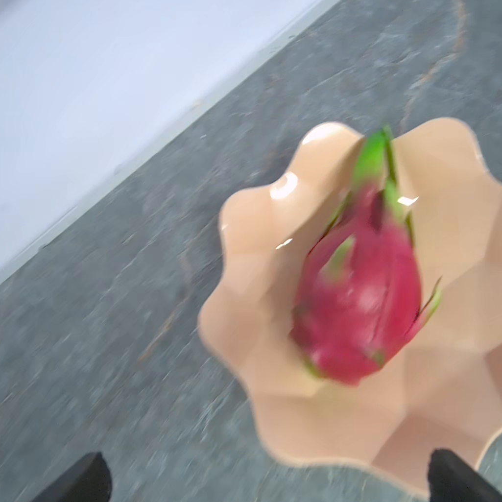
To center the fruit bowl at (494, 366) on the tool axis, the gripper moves 16.2 centimetres right and 5.8 centimetres down.
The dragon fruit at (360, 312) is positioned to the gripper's right.
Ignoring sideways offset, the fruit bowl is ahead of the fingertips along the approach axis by 11.4 centimetres.
